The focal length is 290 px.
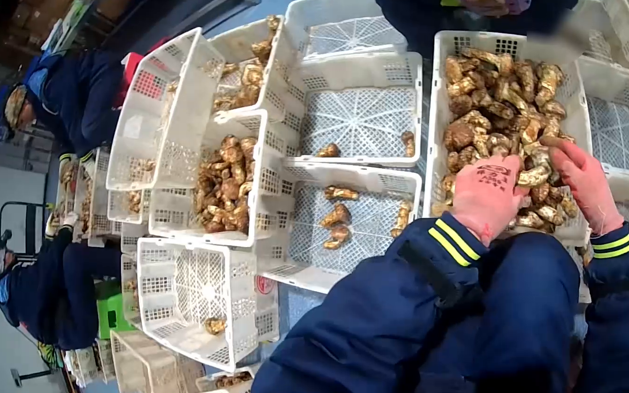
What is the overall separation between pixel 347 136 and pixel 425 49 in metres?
0.386

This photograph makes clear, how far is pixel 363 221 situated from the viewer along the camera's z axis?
89.4 centimetres

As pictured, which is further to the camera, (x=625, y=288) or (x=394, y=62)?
(x=394, y=62)

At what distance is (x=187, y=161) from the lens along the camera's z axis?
76.2cm

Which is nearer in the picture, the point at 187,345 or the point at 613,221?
the point at 613,221

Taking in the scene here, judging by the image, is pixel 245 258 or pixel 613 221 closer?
pixel 613 221

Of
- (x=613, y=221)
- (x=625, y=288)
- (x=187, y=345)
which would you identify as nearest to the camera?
(x=625, y=288)

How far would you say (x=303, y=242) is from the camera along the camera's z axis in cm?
96.8

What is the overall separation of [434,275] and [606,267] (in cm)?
25.3

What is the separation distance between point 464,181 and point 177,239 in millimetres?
771

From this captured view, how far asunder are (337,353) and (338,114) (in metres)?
0.843

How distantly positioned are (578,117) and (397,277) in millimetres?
550

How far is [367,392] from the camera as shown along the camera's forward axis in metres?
0.241

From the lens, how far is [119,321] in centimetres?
112.3

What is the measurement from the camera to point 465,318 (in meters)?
0.350

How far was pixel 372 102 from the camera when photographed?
0.934m

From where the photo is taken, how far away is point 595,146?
57.8cm

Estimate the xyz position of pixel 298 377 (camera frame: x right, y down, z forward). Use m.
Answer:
(-0.020, 0.163, 0.226)

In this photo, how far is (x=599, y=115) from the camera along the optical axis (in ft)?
1.873

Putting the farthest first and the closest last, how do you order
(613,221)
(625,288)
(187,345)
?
(187,345)
(613,221)
(625,288)

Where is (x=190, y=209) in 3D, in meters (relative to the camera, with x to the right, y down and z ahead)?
(-0.460, 0.039, 0.992)

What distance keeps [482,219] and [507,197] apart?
0.045 metres

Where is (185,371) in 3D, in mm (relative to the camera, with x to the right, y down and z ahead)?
(-570, 697, 954)
